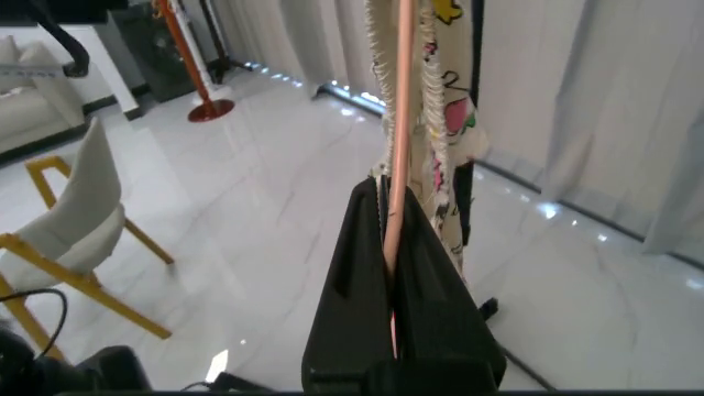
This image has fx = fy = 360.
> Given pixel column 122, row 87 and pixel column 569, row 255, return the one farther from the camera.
Pixel column 122, row 87 is more distant.
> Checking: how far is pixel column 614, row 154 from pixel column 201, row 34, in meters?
About 3.70 m.
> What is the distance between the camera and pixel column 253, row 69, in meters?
Looks like 3.63 m.
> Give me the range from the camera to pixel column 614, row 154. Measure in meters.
Estimated at 1.27 m.
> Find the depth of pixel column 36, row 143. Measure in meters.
About 2.97 m from the camera.
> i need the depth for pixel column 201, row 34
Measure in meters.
It's roughly 3.59 m from the lens.
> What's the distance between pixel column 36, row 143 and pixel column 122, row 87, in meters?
My estimate is 0.83 m.
